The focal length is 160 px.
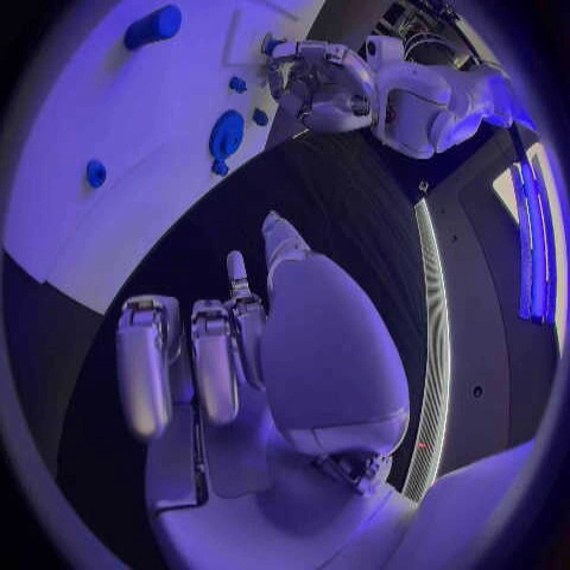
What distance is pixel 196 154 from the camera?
0.160 meters

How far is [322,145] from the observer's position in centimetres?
113.9

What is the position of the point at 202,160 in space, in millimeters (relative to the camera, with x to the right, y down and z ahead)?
(-106, -135, 177)

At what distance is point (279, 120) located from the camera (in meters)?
0.284

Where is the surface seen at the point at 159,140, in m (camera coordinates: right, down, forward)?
(-0.113, -0.108, 0.099)

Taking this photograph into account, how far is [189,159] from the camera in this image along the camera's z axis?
6.06 inches

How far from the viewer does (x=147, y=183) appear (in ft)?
0.383

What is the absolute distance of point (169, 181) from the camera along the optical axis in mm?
145

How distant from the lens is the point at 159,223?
170 mm

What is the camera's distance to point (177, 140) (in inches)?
4.70

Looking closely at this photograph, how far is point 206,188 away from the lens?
0.226 m

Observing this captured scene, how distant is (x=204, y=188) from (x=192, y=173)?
46mm

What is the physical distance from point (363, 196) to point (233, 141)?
51.45 inches

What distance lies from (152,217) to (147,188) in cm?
3.8

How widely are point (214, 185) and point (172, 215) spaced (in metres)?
0.088

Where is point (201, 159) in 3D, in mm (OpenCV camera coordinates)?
(-106, -134, 173)
